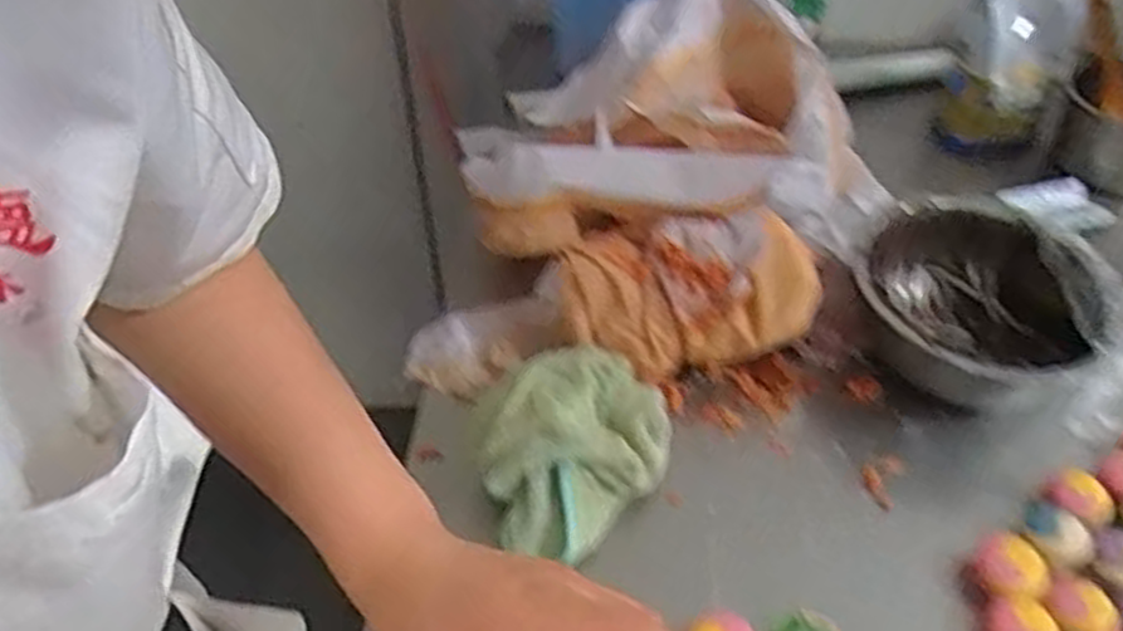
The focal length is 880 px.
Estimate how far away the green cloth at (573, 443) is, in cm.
53.4
